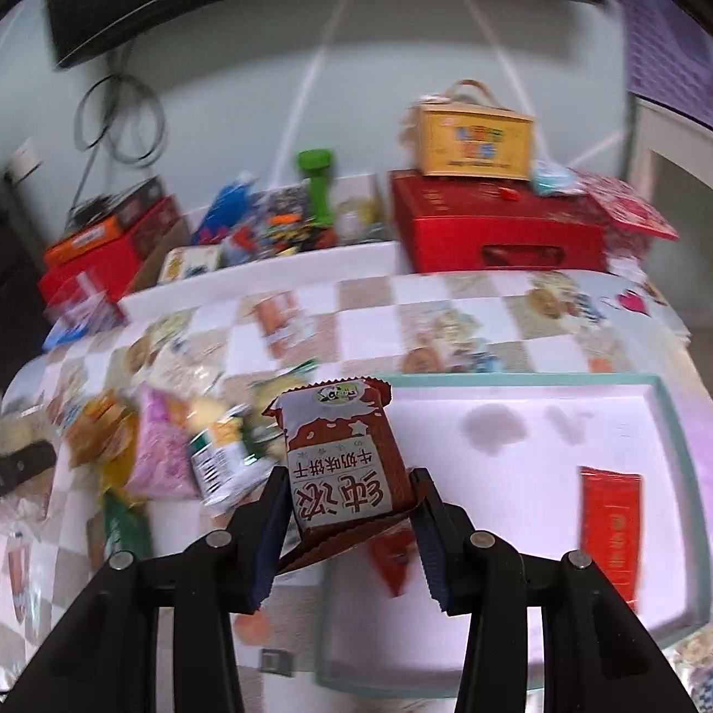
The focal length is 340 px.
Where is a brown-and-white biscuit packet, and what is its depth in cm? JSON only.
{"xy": [340, 451], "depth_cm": 11.1}
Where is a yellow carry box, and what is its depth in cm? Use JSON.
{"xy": [470, 136], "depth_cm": 41.9}
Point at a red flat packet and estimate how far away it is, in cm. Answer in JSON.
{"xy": [609, 527], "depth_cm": 17.1}
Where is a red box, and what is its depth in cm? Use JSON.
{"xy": [492, 231], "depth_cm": 40.9}
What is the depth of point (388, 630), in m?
0.178
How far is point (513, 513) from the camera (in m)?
0.209
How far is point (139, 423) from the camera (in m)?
0.262
